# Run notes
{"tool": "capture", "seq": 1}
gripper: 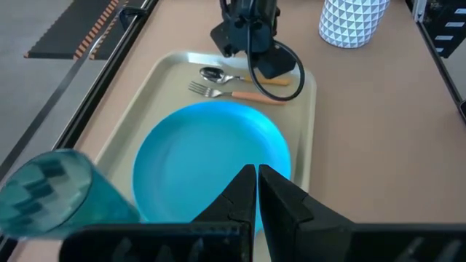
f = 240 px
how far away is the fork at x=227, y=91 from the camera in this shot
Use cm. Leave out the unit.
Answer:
49.9
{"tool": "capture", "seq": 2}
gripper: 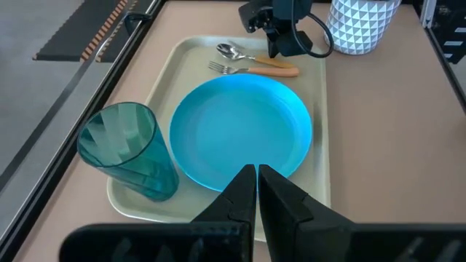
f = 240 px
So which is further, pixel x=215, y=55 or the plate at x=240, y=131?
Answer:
pixel x=215, y=55
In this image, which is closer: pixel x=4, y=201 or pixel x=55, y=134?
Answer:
pixel x=4, y=201
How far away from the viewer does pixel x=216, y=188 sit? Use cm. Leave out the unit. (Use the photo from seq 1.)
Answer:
37.4
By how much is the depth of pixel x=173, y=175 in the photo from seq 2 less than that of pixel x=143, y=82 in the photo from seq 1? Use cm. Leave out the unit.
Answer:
14.0
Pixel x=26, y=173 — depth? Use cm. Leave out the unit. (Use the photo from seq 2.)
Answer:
148.1
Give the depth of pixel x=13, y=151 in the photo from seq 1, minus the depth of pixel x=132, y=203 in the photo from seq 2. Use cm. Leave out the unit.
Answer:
116.0
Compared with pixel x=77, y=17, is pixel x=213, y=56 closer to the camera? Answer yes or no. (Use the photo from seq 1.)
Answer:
Yes.
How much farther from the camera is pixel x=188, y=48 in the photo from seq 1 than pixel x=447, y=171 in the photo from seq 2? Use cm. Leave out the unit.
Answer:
20.1
